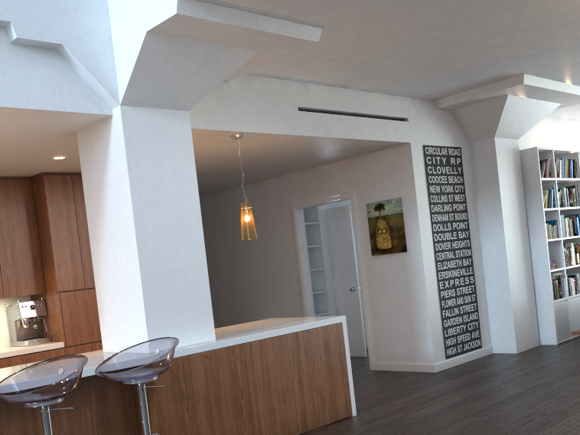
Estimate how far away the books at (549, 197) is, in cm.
854.3
